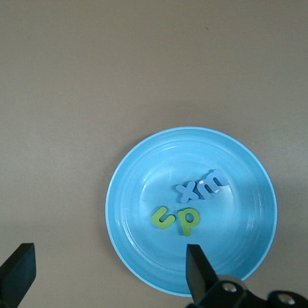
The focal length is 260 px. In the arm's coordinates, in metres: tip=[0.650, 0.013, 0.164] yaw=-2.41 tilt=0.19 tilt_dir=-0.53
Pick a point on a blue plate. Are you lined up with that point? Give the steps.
Blue plate: at (244, 232)
Going straight down, the gripper lands at: (126, 223)
Offset right in the picture ~ 0.142 m
Offset up in the picture ~ -0.014 m
Picture right, in the arm's axes = (cos(yaw), sin(yaw)) = (cos(-2.41), sin(-2.41)) = (-0.744, -0.668)
Picture up, in the arm's axes = (-sin(yaw), cos(yaw)) = (0.668, -0.744)
Move = offset right * picture right + offset up * picture up = 0.142 * (-0.744, -0.668) + (-0.014) * (0.668, -0.744) = (-0.115, -0.084) m
New position = tip + move = (0.650, 0.013) + (-0.115, -0.084) = (0.535, -0.071) m
Distance to move = sqrt((-0.115)**2 + (-0.084)**2) = 0.142 m
Lined up (within 0.02 m)? 0.142 >= 0.02, so no
